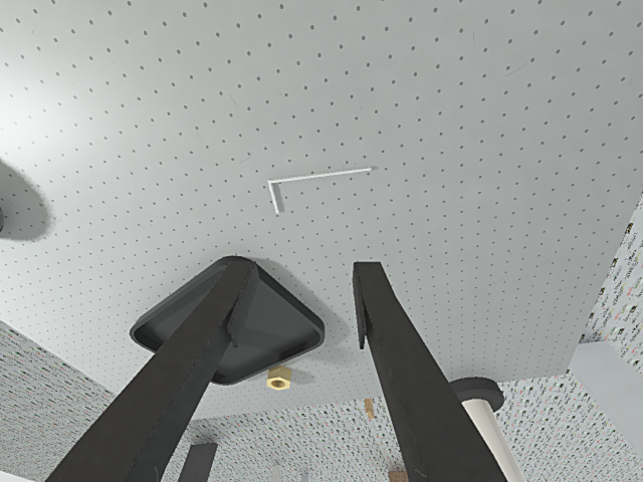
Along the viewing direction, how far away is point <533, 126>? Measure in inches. 7.0 inches
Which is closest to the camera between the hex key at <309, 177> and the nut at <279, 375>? the hex key
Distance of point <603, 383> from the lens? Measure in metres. 1.192 metres
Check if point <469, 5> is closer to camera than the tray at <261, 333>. yes
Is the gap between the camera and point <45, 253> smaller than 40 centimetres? yes
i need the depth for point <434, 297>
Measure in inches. 10.8 inches
